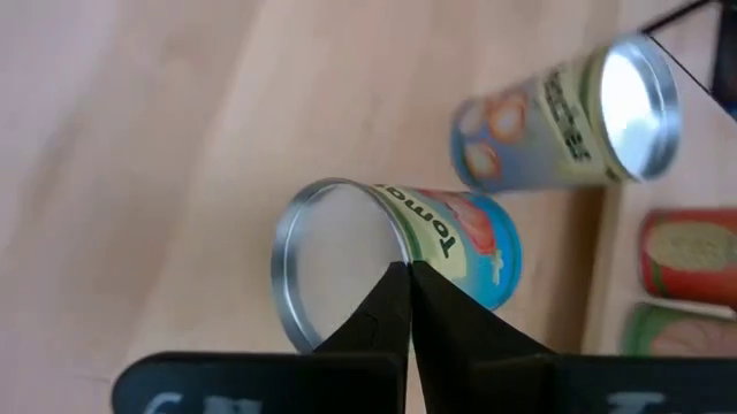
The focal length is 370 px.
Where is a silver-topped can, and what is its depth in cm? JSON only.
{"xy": [579, 128], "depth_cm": 16.4}
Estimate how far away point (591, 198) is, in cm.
31.1
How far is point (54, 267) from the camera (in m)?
0.14
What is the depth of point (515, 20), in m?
0.28
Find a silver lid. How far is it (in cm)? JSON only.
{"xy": [640, 113], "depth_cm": 17.6}
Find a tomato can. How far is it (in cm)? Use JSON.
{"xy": [686, 247], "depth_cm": 23.3}
